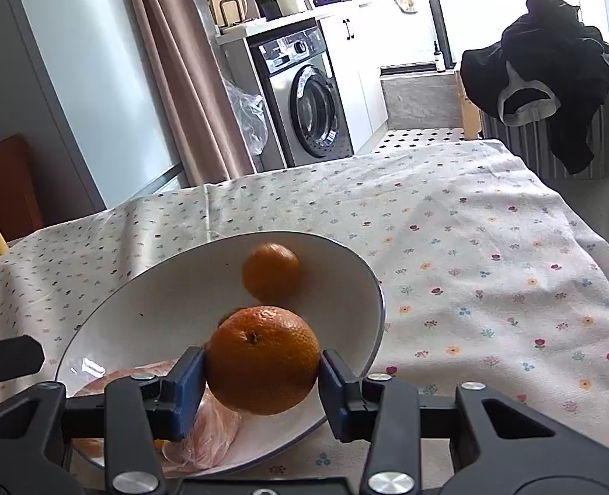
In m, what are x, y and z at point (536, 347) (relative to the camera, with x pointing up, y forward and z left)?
(-0.055, 0.216, -0.132)

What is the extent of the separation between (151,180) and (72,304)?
2.902 feet

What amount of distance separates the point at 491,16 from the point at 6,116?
249.0cm

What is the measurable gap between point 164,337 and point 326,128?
187.3 centimetres

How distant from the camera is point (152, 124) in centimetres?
119.5

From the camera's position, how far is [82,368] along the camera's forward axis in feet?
0.815

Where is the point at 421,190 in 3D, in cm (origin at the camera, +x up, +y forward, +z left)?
(5.4, 40.1, -11.2)

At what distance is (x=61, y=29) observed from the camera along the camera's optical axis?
886 millimetres

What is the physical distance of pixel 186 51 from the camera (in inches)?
47.30

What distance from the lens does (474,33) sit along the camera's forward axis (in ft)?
7.438

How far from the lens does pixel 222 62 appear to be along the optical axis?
1.498 meters

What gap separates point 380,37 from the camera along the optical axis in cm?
257.4

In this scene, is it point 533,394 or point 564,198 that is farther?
point 564,198

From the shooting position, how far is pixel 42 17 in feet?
2.726

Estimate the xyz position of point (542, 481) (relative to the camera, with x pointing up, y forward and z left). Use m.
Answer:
(-0.035, 0.052, -0.037)

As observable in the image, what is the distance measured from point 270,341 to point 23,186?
3.841ft

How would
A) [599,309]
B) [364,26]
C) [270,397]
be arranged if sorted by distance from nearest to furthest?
[270,397]
[599,309]
[364,26]

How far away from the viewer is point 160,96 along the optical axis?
3.947 ft

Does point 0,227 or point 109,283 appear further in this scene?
point 0,227

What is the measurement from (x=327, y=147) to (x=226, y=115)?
0.787 metres

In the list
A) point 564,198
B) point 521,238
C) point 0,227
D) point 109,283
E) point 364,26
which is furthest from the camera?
point 364,26

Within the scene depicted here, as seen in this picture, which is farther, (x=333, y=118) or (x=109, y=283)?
(x=333, y=118)

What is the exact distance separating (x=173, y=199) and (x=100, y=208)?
63.1cm
